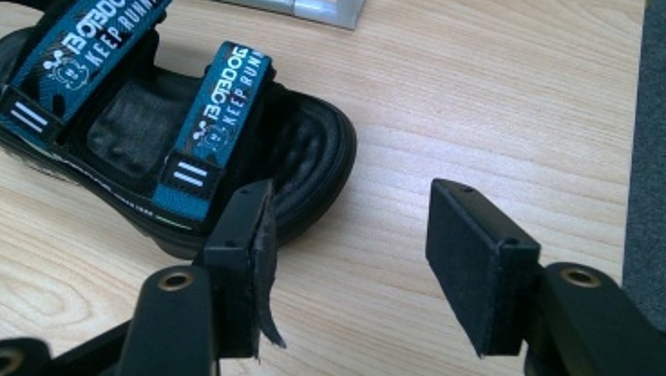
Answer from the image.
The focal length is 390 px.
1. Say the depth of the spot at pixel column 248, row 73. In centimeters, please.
14.1 cm
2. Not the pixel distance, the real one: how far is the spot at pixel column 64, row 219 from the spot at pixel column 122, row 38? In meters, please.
0.111 m
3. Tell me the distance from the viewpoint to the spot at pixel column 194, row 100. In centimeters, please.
13.6 cm
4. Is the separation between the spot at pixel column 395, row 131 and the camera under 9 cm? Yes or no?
no
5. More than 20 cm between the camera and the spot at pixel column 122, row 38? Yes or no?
no
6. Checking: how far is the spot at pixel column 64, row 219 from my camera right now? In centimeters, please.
18.8 cm
